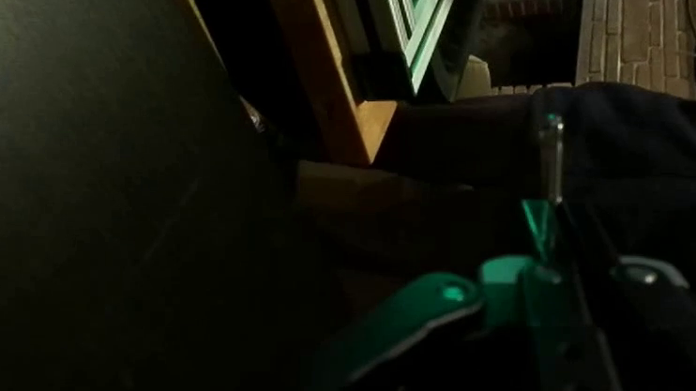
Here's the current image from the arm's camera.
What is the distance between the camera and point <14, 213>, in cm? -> Approximately 29.9 centimeters.
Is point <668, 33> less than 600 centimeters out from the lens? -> Yes
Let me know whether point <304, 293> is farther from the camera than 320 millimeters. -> Yes
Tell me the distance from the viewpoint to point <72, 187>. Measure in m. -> Estimated at 0.325 meters.
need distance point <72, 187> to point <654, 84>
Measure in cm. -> Roughly 275.3 centimeters.
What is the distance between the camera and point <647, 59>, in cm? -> The camera is 277.6 centimeters from point <647, 59>.
